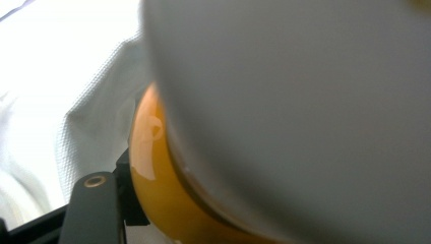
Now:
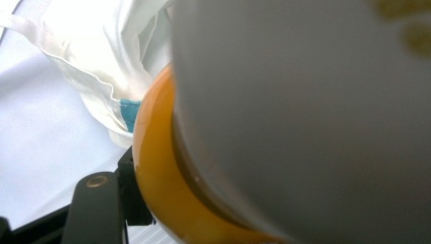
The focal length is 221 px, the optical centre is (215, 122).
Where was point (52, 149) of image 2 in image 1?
out of view
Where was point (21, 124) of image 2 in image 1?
out of view
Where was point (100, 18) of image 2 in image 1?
[82, 65]
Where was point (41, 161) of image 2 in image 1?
out of view
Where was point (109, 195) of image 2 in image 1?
on the gripper
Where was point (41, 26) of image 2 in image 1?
out of view
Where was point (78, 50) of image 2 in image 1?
[30, 109]
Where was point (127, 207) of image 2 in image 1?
on the gripper
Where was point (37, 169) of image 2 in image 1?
out of view
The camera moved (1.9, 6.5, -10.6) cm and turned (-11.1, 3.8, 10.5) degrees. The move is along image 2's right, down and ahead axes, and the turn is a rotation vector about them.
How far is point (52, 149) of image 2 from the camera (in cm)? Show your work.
In image 1: out of view, so can't triangulate
Estimated depth: about 24.9 cm
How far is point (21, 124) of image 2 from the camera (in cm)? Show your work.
In image 1: out of view, so can't triangulate
Estimated depth: about 24.9 cm
